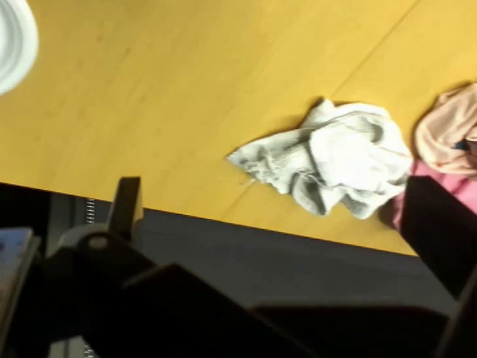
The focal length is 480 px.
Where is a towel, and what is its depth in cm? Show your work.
Location: (332, 161)
Edge pixels: (284, 193), (398, 128)
Apparent size = √((398 − 284)² + (193 − 128)²) = 131 px
Actual size ≈ 17.0 cm
Depth = focal length × actual size / apparent size = 480 × 17.0 / 131 = 62.3 cm
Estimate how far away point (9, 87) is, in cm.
47.8
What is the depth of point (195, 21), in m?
0.461
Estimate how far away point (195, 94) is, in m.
0.530
